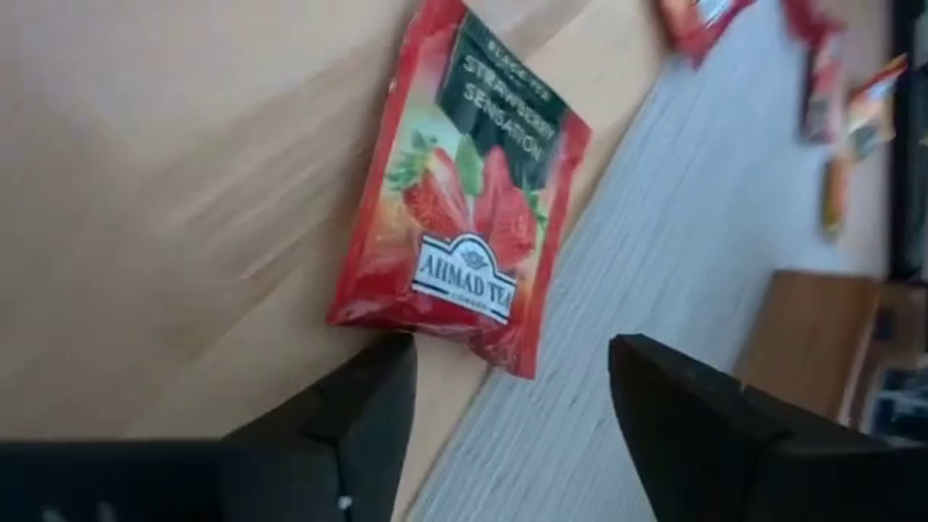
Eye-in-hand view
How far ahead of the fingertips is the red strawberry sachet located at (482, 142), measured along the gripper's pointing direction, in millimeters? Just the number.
12
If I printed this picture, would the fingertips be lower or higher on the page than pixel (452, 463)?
higher
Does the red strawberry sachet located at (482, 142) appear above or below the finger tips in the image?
above
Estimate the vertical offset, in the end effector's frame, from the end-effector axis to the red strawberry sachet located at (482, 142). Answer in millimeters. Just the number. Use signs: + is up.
44
